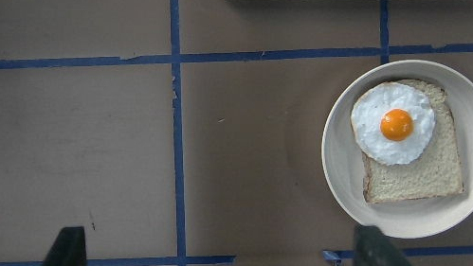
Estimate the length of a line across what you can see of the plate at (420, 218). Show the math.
Physical span ≈ 19.9 cm
Opposite edges: (401, 62), (401, 237)
Span in the image = 237 - 62 = 175 px
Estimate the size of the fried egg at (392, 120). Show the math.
Physical span ≈ 9.0 cm
Opposite edges: (392, 82), (392, 164)
Span in the image = 164 - 82 = 82 px
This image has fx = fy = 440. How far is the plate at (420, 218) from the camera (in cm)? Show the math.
Distance from the camera = focal length · physical span / span in the image = 440 · 19.9 / 175 = 50.0 cm
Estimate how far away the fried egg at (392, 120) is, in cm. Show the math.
Distance from the camera = focal length · physical span / span in the image = 440 · 9.0 / 82 = 48.3 cm
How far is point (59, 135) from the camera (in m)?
0.513
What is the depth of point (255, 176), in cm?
51.3
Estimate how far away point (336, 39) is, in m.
0.505
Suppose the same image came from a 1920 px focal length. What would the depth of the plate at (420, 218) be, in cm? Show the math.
Distance from the camera = focal length · physical span / span in the image = 1920 · 19.9 / 175 = 218.3 cm
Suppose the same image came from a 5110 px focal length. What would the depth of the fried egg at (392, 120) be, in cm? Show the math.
Distance from the camera = focal length · physical span / span in the image = 5110 · 9.0 / 82 = 560.9 cm
